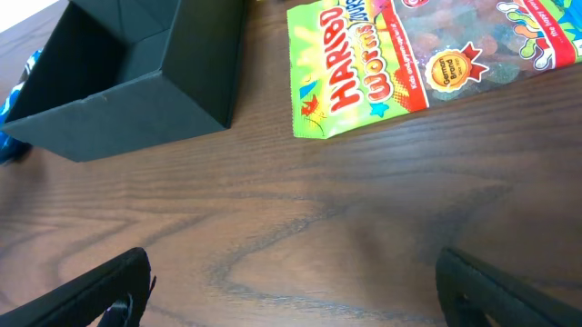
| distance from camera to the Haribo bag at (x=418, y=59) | 7.5 inches |
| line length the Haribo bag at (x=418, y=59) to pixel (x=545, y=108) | 2.9 inches |
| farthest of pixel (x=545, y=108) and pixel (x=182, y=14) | pixel (x=182, y=14) |
